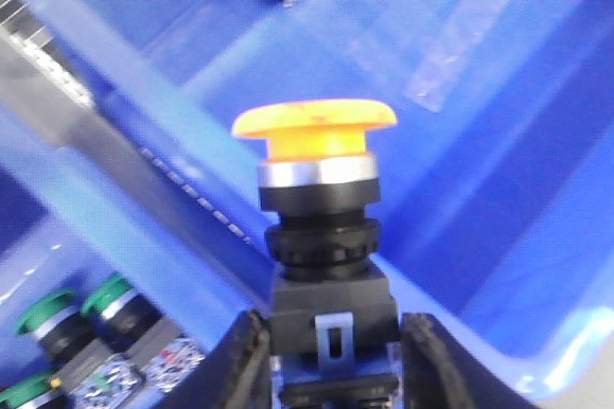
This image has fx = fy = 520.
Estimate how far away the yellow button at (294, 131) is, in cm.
12.6
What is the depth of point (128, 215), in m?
0.19
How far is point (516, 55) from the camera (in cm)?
41.0
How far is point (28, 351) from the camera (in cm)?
32.6
